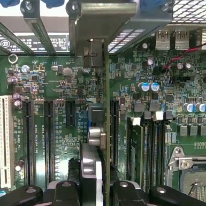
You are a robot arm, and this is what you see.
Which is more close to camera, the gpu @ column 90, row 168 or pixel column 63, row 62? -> The gpu @ column 90, row 168, I think.
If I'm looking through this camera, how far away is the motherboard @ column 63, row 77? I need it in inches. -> The camera is 7.9 in from the motherboard @ column 63, row 77.
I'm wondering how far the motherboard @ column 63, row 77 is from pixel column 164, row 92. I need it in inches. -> Looks like 3.9 in.
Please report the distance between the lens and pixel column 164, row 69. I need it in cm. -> Pixel column 164, row 69 sits about 19.4 cm away.
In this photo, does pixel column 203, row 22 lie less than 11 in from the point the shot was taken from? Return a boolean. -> True
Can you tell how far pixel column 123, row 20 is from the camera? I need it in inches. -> 3.9 in or so.
